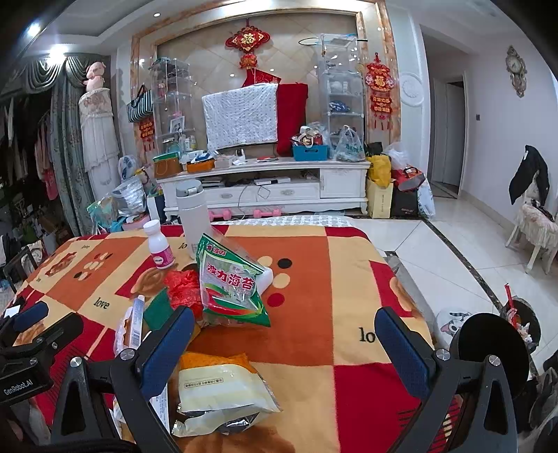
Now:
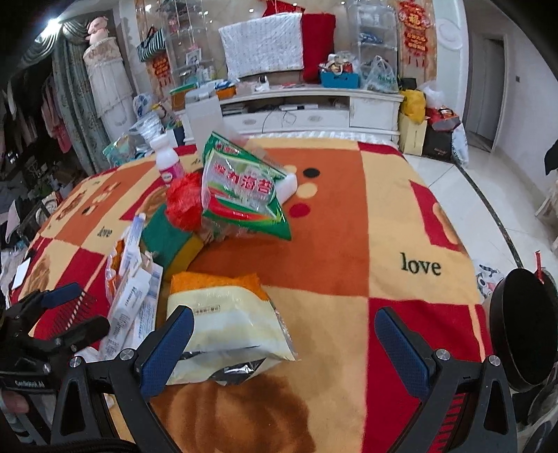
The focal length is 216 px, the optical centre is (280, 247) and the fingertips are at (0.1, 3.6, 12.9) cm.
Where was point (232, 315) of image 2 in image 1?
[231, 384]
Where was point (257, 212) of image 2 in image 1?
[243, 307]
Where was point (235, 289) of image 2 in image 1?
[232, 366]
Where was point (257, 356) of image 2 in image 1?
[251, 411]
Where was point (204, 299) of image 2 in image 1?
[209, 374]
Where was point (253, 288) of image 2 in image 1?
[244, 364]
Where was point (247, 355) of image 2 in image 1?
[244, 411]
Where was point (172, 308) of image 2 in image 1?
[183, 380]
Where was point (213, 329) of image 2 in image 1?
[217, 394]
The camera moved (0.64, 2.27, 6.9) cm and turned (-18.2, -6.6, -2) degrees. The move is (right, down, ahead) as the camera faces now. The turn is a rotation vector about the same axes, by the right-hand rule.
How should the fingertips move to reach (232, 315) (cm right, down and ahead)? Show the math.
In image 1: (231, 384)
Lens distortion: too large to triangulate
Depth ~ 14.8 cm
Right of the camera ~ -3.5 cm
Down from the camera ~ 4.9 cm
Offset = (right, down, depth) - fingertips = (-3.5, 4.9, 14.8) - (0.1, 3.6, 12.9) = (-3.6, 1.3, 1.9) cm
Would closing now pinch that exact spot? maybe
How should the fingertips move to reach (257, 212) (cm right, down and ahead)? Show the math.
In image 1: (243, 307)
Lens distortion: too large to triangulate
Depth ~ 21.9 cm
Right of the camera = (x - centre x) * depth / focal length = (257 - 280) * 21.9 / 216 = -2.3 cm
Down from the camera = (y - centre y) * depth / focal length = (212 - 247) * 21.9 / 216 = -3.5 cm
Offset = (right, down, depth) - fingertips = (-2.3, -3.5, 21.9) - (0.1, 3.6, 12.9) = (-2.4, -7.1, 9.0) cm
Would closing now pinch that exact spot? no
